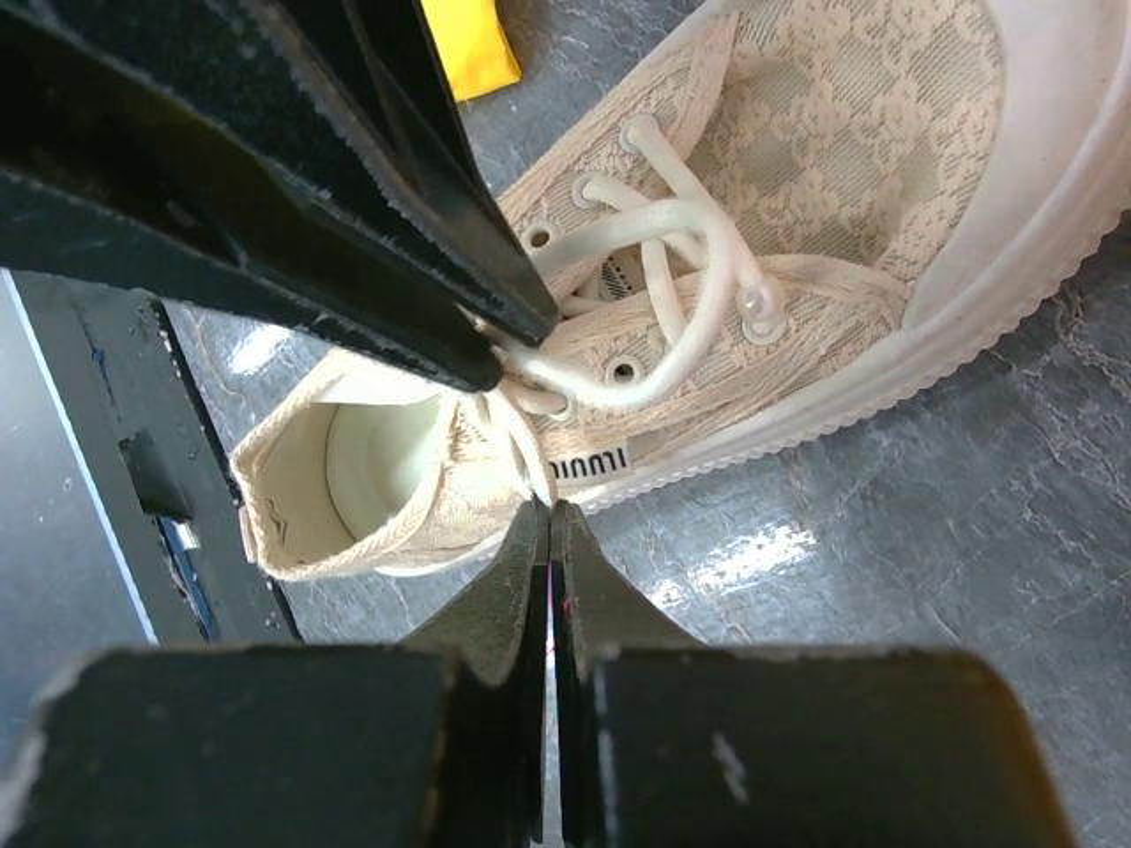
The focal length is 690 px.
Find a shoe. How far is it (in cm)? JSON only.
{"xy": [826, 195], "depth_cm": 14.9}
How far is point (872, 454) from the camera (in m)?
0.183
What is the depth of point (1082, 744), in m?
0.167
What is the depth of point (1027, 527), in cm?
16.7
